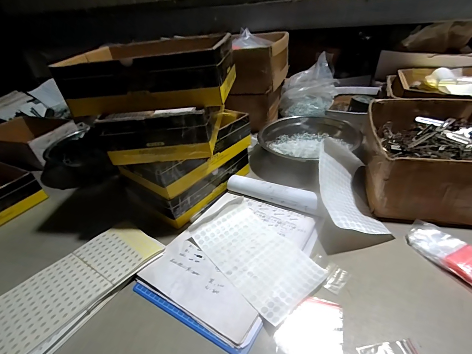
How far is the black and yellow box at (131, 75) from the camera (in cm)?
44.4
